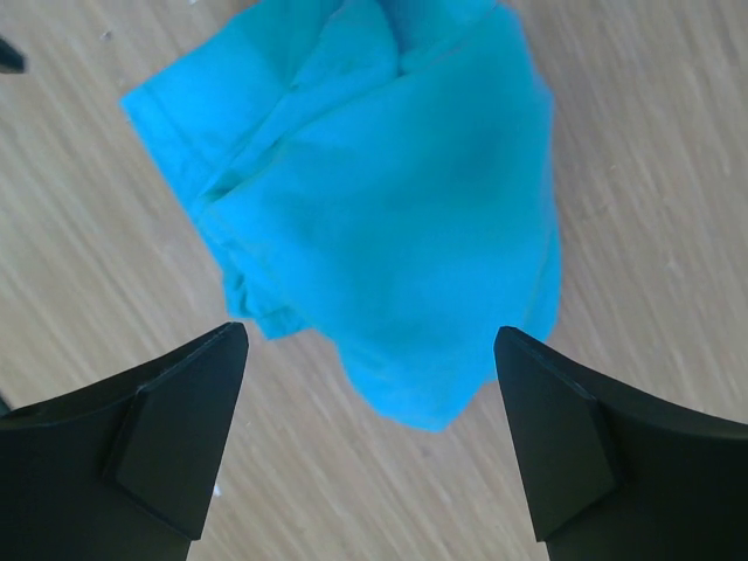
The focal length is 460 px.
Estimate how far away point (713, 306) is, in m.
0.278
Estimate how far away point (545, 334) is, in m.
0.278
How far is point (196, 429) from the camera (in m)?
0.111
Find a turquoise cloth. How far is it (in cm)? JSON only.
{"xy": [352, 149], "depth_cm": 21.7}
